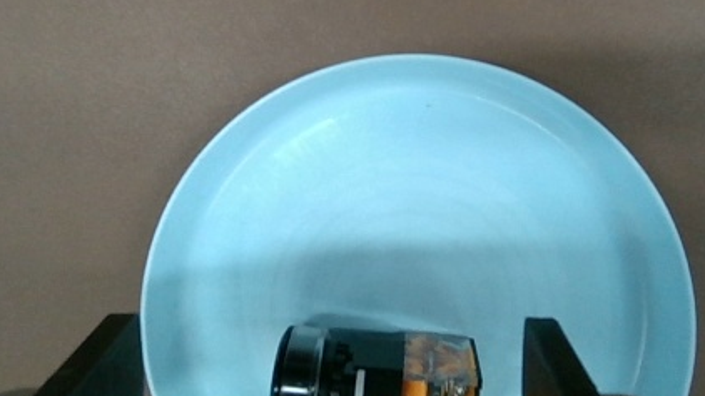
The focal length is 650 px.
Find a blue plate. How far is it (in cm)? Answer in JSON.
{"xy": [431, 192], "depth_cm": 22.9}
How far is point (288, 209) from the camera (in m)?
0.232
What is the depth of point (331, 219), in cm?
23.2
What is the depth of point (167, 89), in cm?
23.6
